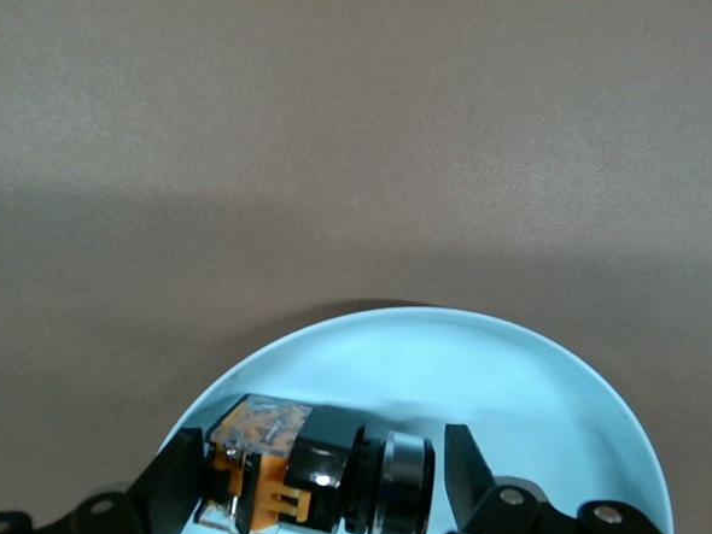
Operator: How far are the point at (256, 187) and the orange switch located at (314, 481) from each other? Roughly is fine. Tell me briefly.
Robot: About 4in.
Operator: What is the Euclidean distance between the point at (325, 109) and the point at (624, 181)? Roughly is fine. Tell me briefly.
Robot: 4in
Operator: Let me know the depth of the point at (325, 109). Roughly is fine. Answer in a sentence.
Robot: The point at (325, 109) sits about 6in away.
